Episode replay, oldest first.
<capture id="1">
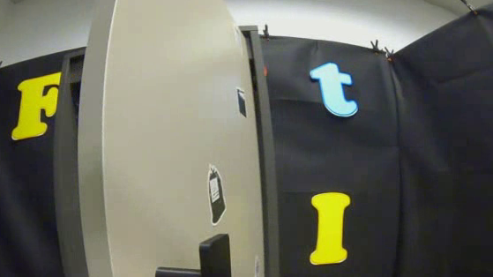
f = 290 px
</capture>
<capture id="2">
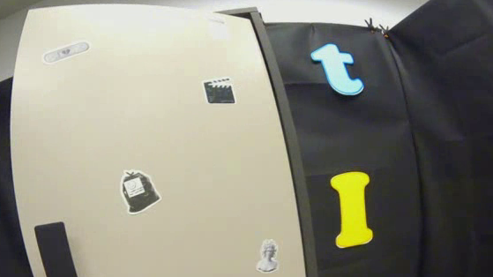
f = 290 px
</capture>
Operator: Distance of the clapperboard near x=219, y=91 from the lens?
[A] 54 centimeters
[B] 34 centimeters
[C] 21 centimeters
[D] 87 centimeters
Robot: B
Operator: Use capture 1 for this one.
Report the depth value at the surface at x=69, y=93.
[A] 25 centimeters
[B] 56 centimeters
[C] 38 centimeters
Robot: C
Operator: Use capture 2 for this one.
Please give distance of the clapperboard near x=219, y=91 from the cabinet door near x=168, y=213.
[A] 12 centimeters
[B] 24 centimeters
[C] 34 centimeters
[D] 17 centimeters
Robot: D
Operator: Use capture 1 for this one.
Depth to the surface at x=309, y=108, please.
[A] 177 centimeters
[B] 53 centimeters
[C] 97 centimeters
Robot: C
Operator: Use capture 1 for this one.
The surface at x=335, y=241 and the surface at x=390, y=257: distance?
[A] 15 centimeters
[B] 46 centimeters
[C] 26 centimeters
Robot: C
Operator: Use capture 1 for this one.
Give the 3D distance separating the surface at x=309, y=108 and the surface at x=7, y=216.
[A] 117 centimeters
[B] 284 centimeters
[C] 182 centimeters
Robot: A
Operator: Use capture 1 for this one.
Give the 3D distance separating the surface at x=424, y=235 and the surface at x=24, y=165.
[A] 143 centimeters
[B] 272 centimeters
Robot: A
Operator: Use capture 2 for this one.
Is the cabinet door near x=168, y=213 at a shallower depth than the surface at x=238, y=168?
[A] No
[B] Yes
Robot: B
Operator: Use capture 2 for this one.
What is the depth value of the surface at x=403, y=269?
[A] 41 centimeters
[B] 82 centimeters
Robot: B
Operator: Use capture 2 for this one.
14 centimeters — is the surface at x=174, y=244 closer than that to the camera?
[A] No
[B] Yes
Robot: A
